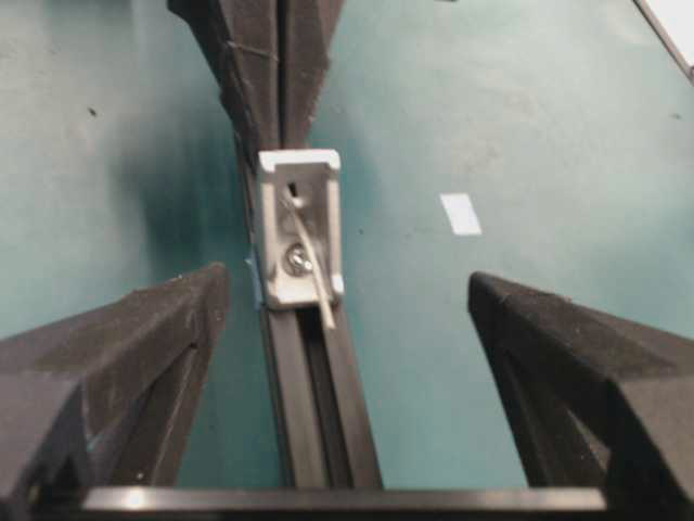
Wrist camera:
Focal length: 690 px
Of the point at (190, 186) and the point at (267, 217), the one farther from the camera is the point at (190, 186).
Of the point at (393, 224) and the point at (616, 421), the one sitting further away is the point at (393, 224).
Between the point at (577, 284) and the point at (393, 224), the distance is 67 millimeters.
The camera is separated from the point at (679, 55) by 324 millimeters.
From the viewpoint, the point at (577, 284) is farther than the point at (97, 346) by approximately 126 millimeters.
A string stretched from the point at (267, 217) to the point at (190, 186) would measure 78 millimeters.
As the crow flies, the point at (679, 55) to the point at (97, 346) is 313 millimeters.
